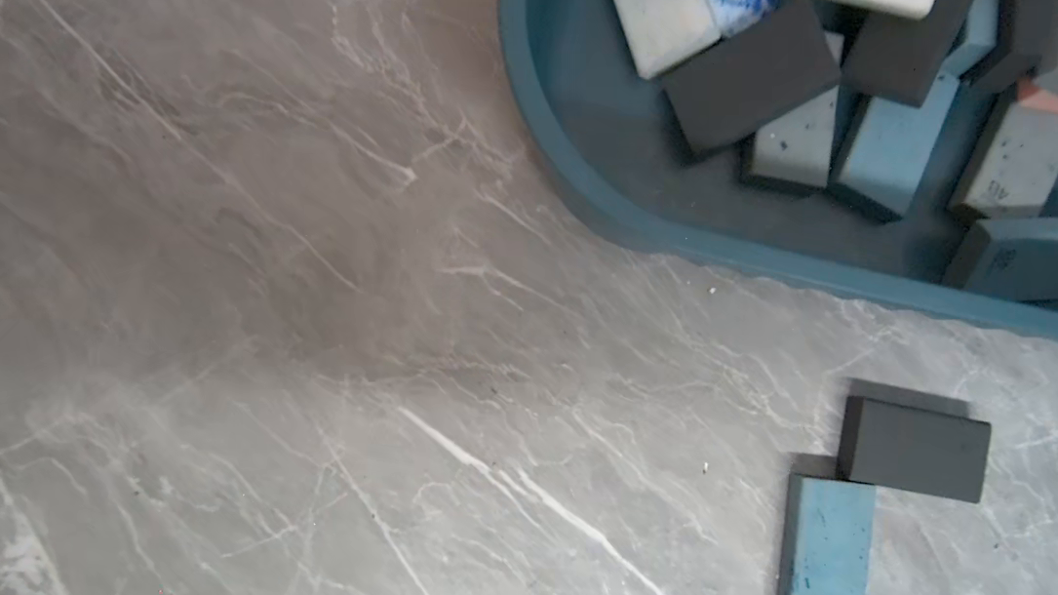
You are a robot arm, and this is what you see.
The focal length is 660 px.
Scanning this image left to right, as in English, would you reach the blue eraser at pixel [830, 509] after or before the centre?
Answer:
after
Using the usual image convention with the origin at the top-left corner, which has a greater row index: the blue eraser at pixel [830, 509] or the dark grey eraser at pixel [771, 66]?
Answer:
the blue eraser
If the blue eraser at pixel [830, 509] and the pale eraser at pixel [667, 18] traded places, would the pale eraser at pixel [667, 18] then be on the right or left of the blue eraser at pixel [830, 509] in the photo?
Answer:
right
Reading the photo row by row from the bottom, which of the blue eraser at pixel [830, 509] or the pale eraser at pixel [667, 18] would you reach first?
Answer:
the blue eraser
